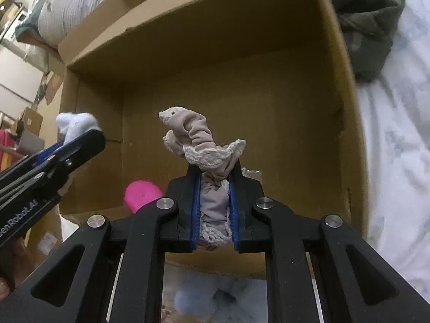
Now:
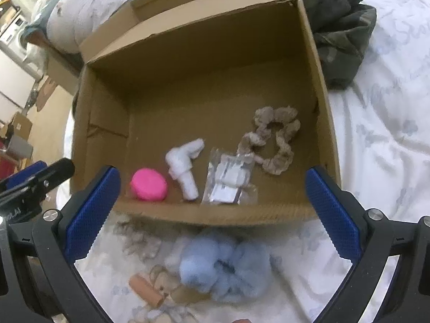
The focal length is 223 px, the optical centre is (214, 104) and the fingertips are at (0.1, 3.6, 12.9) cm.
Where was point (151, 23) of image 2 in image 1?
[140, 10]
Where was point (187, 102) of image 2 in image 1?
[184, 102]
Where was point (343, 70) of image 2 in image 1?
[369, 61]
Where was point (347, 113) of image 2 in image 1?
[375, 114]
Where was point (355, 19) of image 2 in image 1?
out of view
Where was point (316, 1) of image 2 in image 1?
out of view
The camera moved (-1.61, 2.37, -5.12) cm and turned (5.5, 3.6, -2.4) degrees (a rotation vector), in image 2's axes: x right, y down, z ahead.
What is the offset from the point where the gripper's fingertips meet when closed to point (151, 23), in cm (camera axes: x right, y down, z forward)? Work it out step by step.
Same point in image 1: (140, 10)
Lens distortion: too large to triangulate
Depth by eye ≈ 31.7 cm
Right of the camera ≈ -9.6 cm
Down from the camera ≈ -12.4 cm
Offset = (right, down, depth) - fingertips = (-9.6, -12.4, 31.7) - (0.1, 3.6, 12.9) = (-9.7, -16.0, 18.8) cm
Would closing now pinch that exact spot? no
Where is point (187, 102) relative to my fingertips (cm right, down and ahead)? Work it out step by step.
Same point in image 1: (184, 102)
Lens distortion: small
Without the rotation = (184, 102) rotated by (-5.5, -3.6, 2.4) degrees = (169, 122)
Disparity in y = 122 - 102 = 20 px
Pixels from centre = 122 - 104 = 18 px
Depth = (focal length × move down - pixels from centre × move ahead) / disparity = (223 × 2.37 - 18 × (-5.12)) / 20 = (528.51 - (-92.16)) / 20 = 620.67 / 20 = 31.0 cm
Right of the camera = (x - centre x) × depth / focal length = (187 - 214) × 31.0 / 223 = -3.8 cm
Down from the camera = (y - centre y) × depth / focal length = (102 - 104) × 31.0 / 223 = -0.3 cm
Offset = (right, down, depth) - fingertips = (-3.8, -0.3, 31.0) - (0.1, 3.6, 12.9) = (-3.9, -3.9, 18.1) cm
Would closing now pinch that exact spot? no
